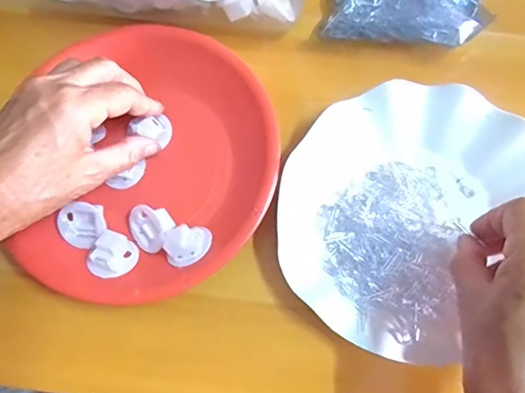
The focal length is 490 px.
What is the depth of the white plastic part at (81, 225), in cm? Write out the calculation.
Edges: (56, 225), (106, 225)
Physical size ≈ 3.4 cm
Size in the image = 106 - 56 = 50 px
Depth = focal length · physical size / size in the image = 490 · 3.4 / 50 = 33.3 cm
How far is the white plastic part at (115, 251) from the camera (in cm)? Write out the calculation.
Edges: (124, 235), (99, 278)
Physical size ≈ 3.3 cm
Size in the image = √((124 - 99)² + (278 - 235)²) = 50 px
Depth = focal length · physical size / size in the image = 490 · 3.3 / 50 = 32.3 cm
